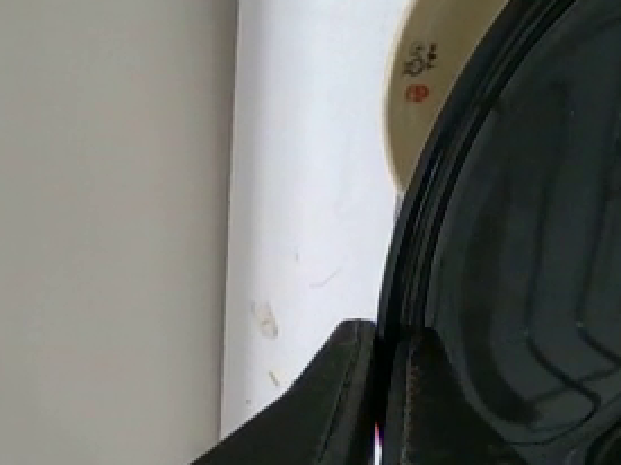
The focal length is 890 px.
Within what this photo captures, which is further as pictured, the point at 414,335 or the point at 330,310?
the point at 330,310

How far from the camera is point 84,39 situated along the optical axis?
576 millimetres

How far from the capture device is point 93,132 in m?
0.600

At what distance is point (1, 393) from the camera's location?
617mm

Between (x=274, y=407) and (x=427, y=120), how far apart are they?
23.6cm

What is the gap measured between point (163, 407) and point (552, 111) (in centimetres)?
59.9

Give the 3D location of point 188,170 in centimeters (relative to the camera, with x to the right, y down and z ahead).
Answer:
(-8.5, -4.4, 65.4)

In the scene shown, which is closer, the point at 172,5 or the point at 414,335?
the point at 414,335

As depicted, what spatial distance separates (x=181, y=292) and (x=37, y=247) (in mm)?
123

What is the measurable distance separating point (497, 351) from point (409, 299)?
0.030 m

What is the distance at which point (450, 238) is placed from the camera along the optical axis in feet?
0.496

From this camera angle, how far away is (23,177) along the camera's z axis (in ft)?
1.901

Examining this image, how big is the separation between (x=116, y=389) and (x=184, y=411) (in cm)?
7.1

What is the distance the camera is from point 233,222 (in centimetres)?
67.3

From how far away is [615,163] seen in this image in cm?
16.4

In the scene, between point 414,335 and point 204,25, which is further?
point 204,25

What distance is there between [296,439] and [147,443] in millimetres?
646

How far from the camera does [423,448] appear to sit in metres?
0.090

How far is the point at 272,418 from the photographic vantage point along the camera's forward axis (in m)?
0.102

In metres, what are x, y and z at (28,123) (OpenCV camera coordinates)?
(-0.171, -0.067, 0.570)

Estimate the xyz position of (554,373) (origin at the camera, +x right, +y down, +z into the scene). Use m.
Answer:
(0.049, 0.029, 0.175)
